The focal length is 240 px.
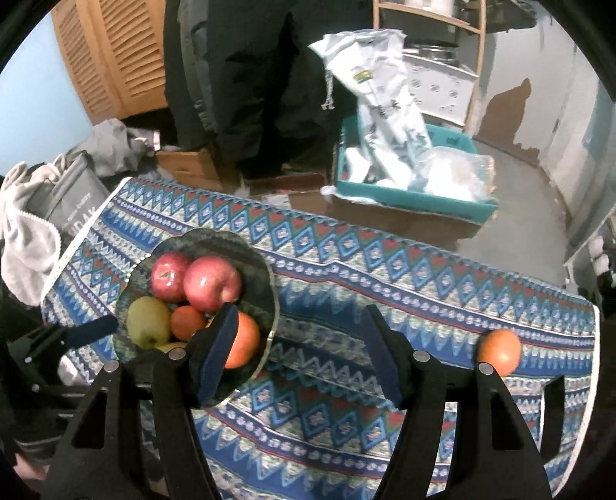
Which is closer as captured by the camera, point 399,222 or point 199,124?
point 399,222

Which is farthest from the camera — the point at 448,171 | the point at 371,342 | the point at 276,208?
the point at 448,171

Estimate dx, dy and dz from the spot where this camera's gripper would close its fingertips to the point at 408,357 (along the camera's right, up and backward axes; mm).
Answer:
(39, -3, 56)

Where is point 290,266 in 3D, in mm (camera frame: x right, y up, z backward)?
(-10, -24, -322)

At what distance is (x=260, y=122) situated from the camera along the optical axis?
20.27 inches

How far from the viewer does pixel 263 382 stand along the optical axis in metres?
0.237

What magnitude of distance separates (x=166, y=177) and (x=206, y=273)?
852 millimetres

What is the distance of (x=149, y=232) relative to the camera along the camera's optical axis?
39.4 cm

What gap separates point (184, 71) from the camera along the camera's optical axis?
0.404 m

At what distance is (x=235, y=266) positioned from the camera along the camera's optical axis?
0.307 metres

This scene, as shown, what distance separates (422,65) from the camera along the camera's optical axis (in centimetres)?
40.2

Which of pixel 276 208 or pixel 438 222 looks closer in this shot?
pixel 276 208

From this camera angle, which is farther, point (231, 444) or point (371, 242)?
point (371, 242)

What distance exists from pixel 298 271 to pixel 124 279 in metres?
0.320

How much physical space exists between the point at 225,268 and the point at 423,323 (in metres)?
0.253

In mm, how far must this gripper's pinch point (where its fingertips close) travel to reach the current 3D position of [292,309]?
160

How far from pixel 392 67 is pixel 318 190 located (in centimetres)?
41.0

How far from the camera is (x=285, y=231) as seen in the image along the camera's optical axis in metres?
0.343

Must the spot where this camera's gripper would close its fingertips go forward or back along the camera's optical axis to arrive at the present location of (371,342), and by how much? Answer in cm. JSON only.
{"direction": "back", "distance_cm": 3.6}

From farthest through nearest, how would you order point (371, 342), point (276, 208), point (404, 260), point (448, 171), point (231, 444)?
point (448, 171)
point (276, 208)
point (404, 260)
point (231, 444)
point (371, 342)

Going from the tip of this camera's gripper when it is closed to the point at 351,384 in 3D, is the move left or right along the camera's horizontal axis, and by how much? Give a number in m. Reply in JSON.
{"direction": "right", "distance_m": 0.056}

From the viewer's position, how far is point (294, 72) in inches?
17.18

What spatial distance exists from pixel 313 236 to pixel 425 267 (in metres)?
0.162

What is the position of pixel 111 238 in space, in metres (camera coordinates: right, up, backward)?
(-0.399, 0.023, -0.395)

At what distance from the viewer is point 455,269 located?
27.4 centimetres

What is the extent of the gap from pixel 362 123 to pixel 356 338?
393 millimetres

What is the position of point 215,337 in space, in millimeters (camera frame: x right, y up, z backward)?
(-32, -35, -85)
